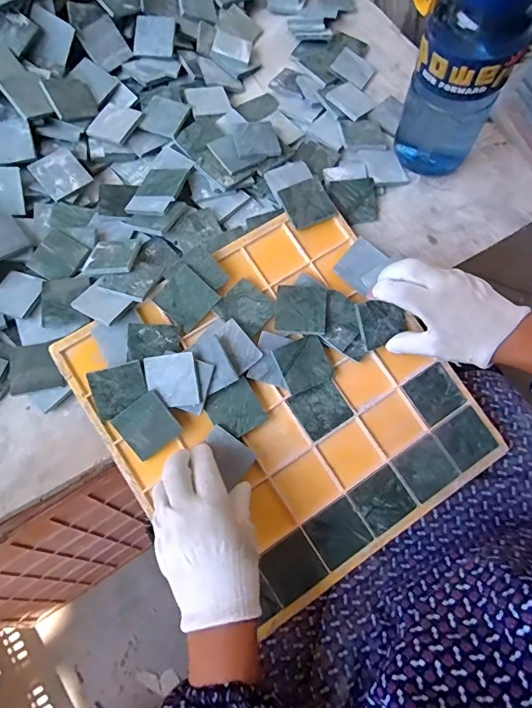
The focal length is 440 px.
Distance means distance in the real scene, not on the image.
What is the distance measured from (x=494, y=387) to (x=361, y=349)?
0.558 ft

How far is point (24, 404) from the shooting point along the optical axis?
17.12 inches

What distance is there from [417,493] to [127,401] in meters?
0.29

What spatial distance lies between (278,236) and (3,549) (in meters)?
0.51

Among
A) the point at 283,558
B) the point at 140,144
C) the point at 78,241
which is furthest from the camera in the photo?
the point at 140,144

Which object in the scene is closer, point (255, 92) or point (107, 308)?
point (107, 308)

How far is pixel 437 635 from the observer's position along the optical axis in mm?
285

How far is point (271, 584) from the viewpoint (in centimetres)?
40.6

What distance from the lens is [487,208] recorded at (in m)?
0.50

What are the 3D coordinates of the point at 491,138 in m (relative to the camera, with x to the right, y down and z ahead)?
(0.276, -0.264, 0.536)

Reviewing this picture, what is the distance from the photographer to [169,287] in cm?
43.8

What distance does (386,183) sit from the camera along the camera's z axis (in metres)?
0.50

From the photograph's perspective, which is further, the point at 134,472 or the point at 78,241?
the point at 78,241

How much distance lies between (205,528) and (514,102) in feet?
3.89

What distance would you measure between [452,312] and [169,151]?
1.204 feet

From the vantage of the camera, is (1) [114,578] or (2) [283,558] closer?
(2) [283,558]

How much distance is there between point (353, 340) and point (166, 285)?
19.5 centimetres

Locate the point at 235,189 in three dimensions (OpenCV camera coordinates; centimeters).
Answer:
(-3.5, -18.7, 49.7)

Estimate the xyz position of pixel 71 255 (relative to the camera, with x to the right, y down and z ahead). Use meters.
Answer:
(-0.205, -0.104, 0.461)

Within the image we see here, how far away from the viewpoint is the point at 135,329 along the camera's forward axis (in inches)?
16.60

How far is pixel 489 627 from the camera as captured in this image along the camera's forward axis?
27.6cm

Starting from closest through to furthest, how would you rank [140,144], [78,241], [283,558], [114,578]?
[283,558]
[78,241]
[140,144]
[114,578]

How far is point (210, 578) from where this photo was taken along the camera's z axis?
321mm
